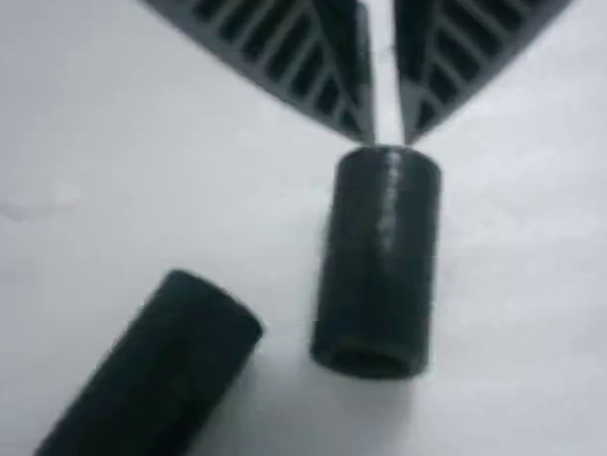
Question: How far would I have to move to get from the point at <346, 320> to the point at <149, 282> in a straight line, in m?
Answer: 0.095 m

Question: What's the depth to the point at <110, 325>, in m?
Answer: 0.213 m

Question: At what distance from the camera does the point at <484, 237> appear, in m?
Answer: 0.175 m

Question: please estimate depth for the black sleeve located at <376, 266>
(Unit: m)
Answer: 0.153 m

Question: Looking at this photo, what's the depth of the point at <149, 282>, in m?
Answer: 0.201 m

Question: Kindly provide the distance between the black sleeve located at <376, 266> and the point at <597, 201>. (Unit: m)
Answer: 0.085 m

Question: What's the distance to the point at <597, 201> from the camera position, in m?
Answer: 0.164 m

